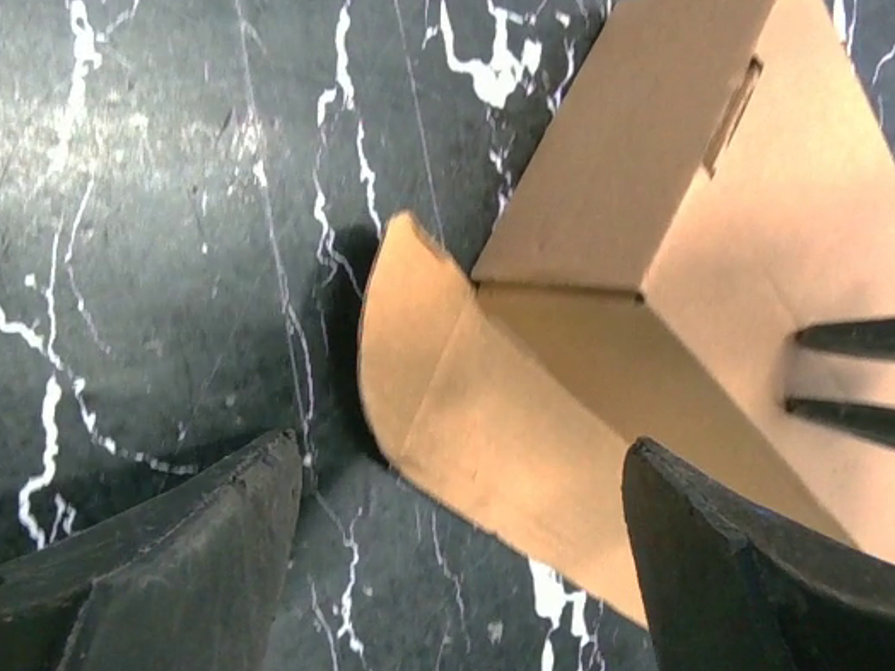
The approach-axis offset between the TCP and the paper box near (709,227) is 1.3 inches.
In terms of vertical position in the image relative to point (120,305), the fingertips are further down.
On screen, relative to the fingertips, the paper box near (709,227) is higher.
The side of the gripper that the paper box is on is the right.
